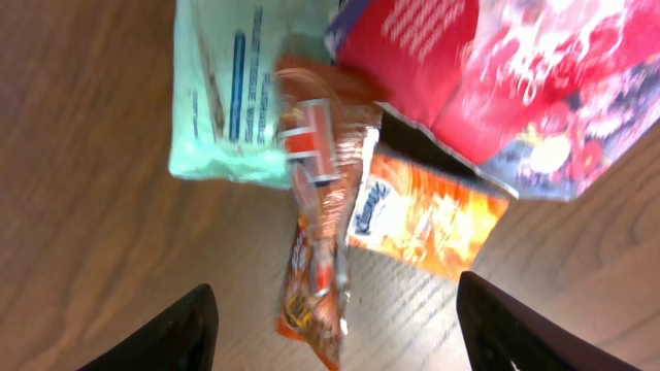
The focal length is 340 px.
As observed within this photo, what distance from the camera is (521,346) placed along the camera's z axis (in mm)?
67

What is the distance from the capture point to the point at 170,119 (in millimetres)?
190

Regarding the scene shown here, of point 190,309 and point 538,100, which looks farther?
point 538,100

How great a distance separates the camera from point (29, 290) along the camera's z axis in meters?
0.226

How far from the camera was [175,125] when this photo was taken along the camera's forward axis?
0.542 feet

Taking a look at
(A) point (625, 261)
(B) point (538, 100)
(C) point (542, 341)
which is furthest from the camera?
(A) point (625, 261)

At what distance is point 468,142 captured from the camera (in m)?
0.131

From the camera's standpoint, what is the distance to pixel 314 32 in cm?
15.6

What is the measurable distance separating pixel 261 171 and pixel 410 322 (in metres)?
0.138

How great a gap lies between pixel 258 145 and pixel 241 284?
3.84 inches

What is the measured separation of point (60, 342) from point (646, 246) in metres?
0.390

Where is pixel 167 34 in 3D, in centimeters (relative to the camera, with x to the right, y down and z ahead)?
(-8.5, -8.0, 17.7)

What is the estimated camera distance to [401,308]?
0.216m

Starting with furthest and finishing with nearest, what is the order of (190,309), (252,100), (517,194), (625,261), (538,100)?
(625,261)
(252,100)
(517,194)
(538,100)
(190,309)

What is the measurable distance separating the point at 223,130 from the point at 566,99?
0.480 feet

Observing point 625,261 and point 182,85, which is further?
point 625,261

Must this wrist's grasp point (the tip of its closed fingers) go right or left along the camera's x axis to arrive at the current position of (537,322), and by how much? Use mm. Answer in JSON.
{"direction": "right", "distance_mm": 42}

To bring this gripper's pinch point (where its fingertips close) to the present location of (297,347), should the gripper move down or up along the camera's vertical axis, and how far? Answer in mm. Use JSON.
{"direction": "down", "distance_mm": 77}

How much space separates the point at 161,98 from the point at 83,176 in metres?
0.072

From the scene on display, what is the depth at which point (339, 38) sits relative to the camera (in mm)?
124

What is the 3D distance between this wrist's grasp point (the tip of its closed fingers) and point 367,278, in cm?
12.2

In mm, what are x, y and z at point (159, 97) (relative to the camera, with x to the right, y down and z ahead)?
(-94, -49, 187)

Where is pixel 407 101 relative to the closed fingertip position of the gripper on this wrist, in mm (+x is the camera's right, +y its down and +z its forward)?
(31, -66, 33)

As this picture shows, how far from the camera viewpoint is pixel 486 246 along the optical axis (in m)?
0.201

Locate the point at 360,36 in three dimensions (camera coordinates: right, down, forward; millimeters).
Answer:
(12, -54, 121)

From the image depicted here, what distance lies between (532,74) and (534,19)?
0.018 m

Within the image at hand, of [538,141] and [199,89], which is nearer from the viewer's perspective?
[538,141]
